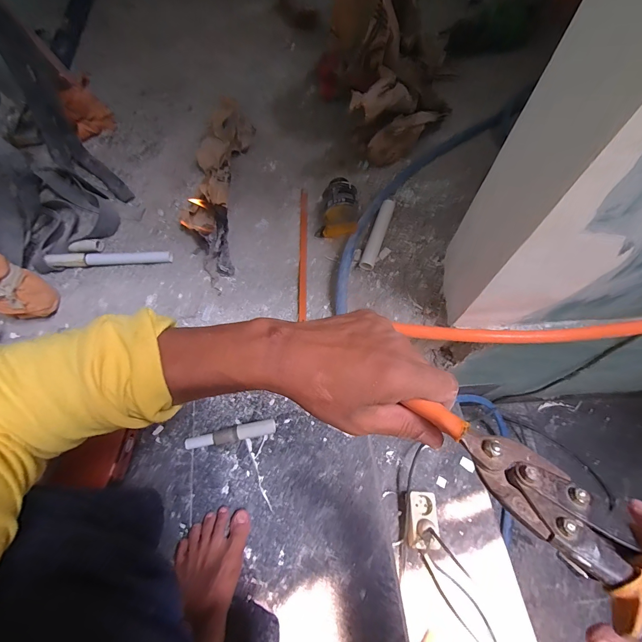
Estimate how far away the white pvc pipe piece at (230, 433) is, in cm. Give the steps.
Endpoints: (184, 444), (276, 425)
Physical size ≈ 17.3 cm
Size in pixels = √((276 - 184)² + (444 - 425)²) = 94 px
Focal length ≈ 330 px
Depth = focal length × physical size / size in pixels = 330 × 17.3 / 94 = 60.7 cm
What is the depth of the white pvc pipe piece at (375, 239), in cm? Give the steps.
Endpoints: (391, 199), (364, 269)
Physical size ≈ 14.1 cm
Size in pixels = √((391 - 364)² + (269 - 199)²) = 75 px
Depth = focal length × physical size / size in pixels = 330 × 14.1 / 75 = 62.0 cm
